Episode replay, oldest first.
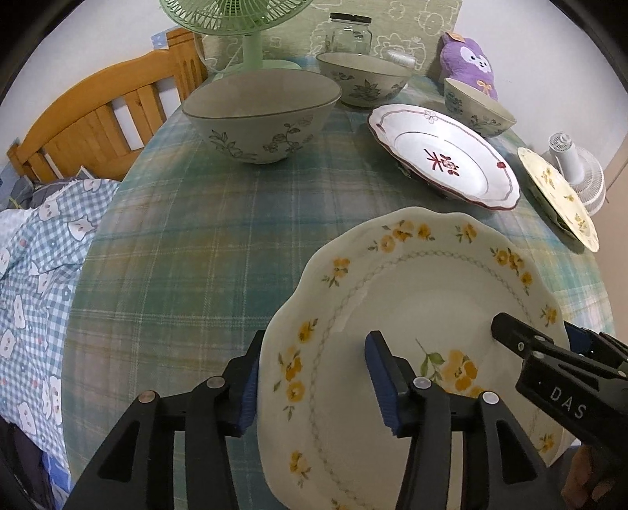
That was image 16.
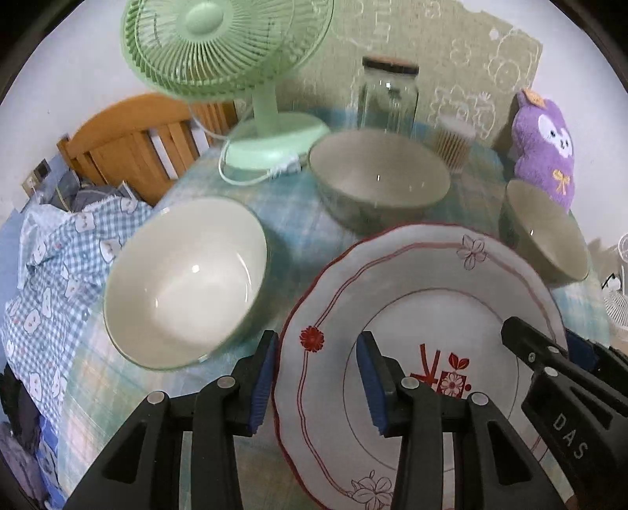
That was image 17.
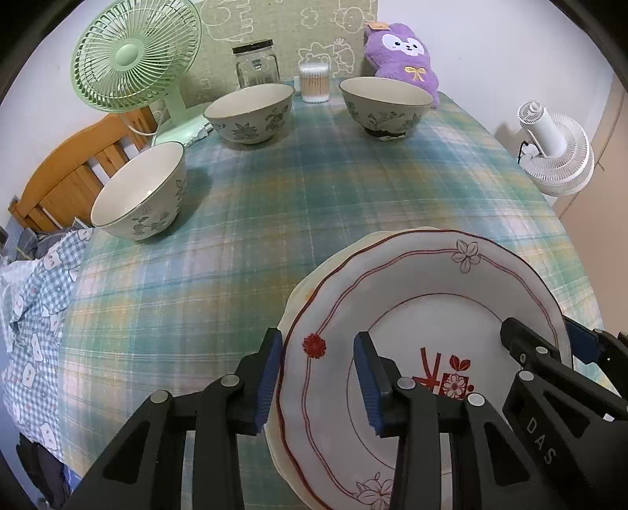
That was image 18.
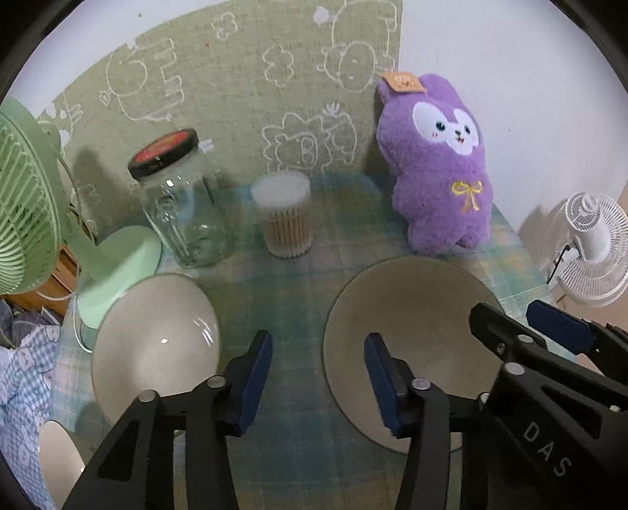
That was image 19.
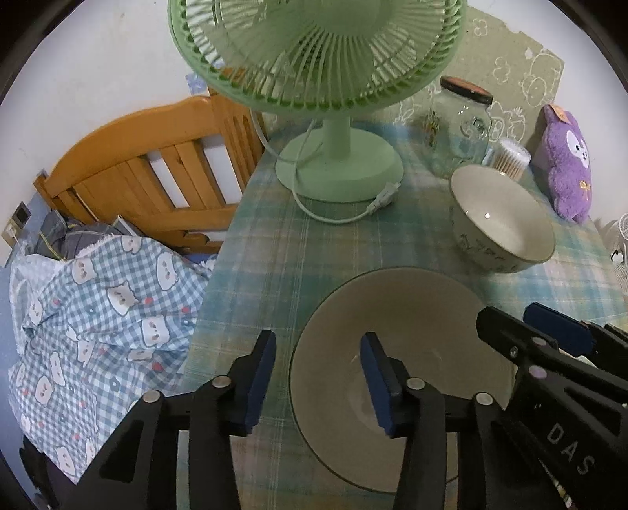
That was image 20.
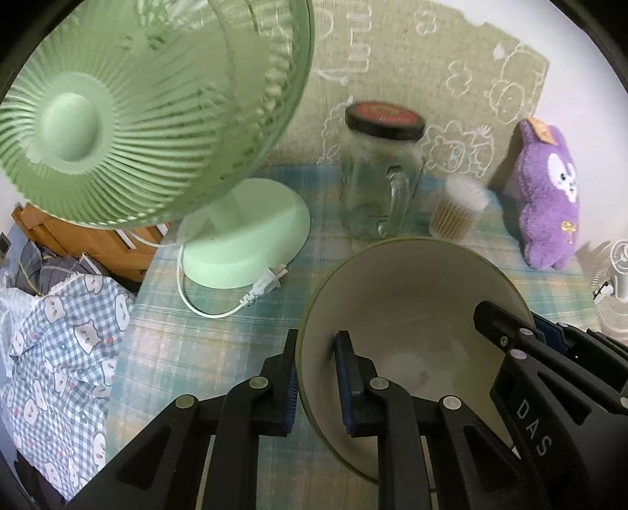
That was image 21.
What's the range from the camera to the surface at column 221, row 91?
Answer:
7.1 centimeters
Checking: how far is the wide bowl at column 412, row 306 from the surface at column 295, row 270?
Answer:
13.8 centimeters
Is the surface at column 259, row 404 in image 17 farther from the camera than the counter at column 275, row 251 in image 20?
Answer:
No
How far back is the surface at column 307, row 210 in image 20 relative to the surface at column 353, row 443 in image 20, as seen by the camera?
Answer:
14.9 centimeters
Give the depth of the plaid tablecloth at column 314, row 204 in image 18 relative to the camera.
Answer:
23.0 centimeters
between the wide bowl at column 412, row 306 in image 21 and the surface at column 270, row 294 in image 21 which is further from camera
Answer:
The surface at column 270, row 294 in image 21
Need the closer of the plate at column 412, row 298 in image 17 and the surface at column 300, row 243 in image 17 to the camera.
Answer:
The plate at column 412, row 298 in image 17
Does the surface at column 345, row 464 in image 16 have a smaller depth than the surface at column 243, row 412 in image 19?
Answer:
No
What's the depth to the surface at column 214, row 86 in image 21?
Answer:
6.7 centimeters
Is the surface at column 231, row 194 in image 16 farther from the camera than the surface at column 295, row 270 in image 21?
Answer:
No
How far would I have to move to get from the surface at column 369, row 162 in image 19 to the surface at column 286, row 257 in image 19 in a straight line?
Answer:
19.1 centimeters
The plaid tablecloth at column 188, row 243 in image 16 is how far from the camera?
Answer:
15.6 centimeters
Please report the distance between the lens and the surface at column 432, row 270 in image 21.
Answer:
13.2 centimeters
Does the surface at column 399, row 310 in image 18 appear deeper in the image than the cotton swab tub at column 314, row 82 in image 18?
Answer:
No
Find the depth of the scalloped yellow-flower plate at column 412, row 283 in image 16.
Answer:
13.6 centimeters
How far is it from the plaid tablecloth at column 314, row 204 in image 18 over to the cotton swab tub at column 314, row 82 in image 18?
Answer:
28.8 centimeters
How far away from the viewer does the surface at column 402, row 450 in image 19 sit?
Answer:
8.8 centimeters
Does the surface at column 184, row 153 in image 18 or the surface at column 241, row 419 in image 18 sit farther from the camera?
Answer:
The surface at column 184, row 153 in image 18
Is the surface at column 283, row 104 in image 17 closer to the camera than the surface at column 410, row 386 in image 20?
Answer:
No
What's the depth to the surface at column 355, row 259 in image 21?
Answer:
12.2 centimeters
